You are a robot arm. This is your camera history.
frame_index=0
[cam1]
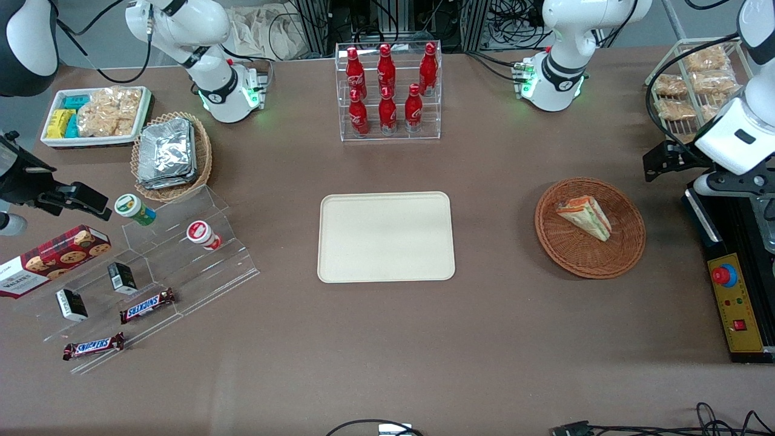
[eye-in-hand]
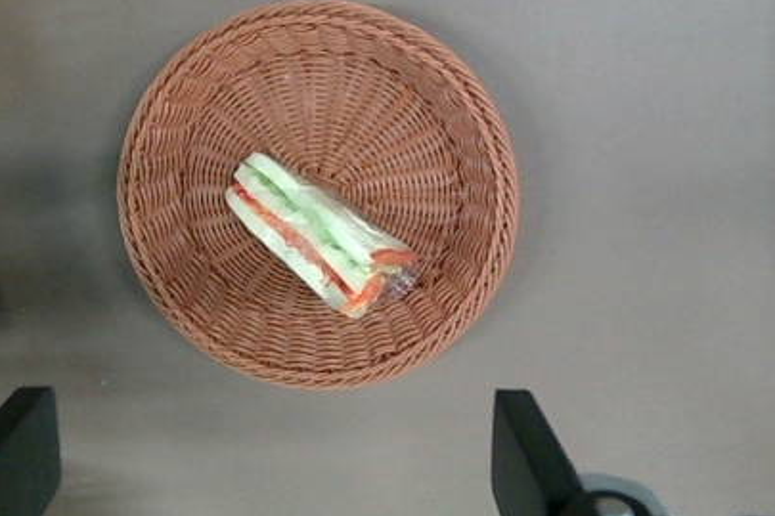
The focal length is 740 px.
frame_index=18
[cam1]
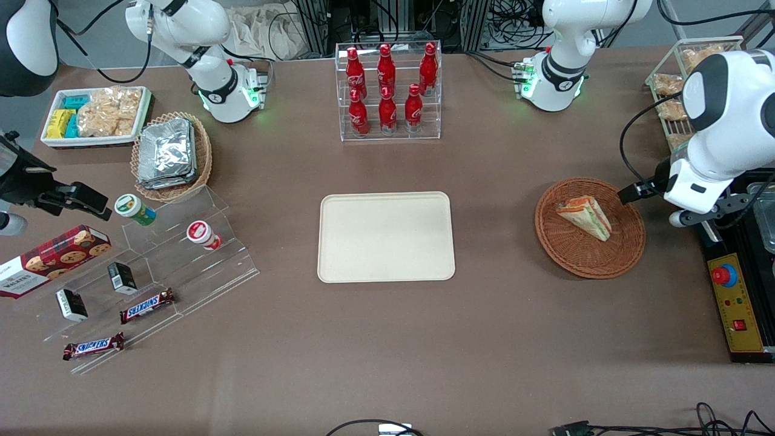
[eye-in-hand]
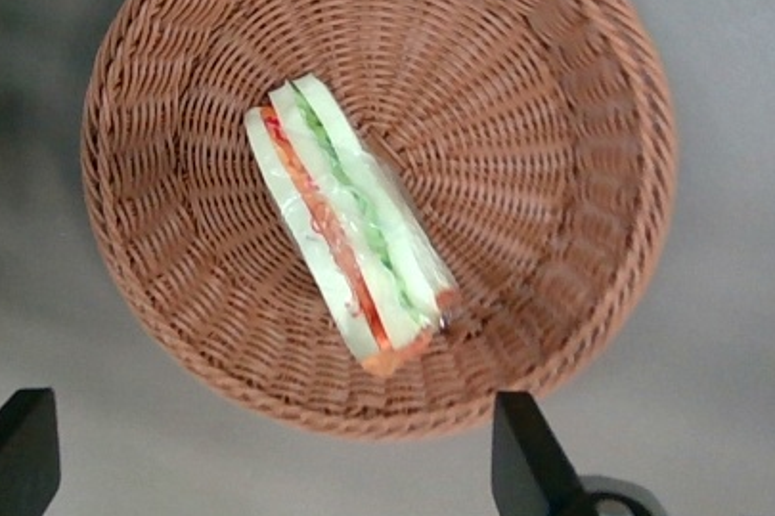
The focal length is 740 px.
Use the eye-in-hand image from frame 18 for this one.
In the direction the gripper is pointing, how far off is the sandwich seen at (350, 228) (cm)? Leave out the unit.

17.2

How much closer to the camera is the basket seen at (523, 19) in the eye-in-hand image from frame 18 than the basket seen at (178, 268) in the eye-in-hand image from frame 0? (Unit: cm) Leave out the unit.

20.4

